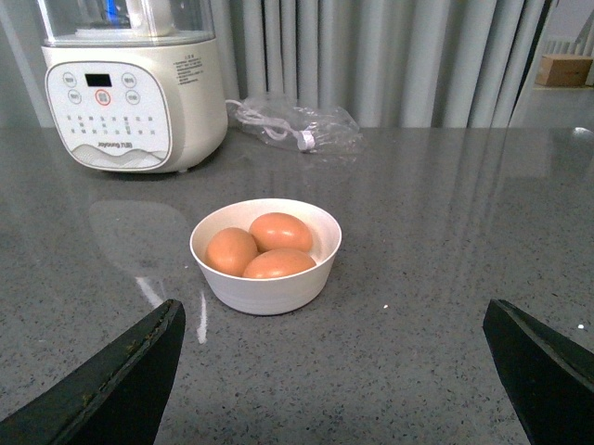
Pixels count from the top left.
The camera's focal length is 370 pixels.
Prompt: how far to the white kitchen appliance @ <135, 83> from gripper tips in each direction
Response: left 19.5 centimeters / up 0.2 centimeters / forward 36.8 centimeters

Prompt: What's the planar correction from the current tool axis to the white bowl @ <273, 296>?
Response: left 2.5 centimeters / down 10.0 centimeters

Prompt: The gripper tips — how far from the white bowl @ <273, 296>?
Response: 15.9 centimeters

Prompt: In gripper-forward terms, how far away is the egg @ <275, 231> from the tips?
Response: 19.2 centimeters

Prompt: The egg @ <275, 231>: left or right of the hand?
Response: left

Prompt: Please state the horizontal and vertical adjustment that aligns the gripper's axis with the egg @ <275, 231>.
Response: left 2.8 centimeters / down 8.9 centimeters

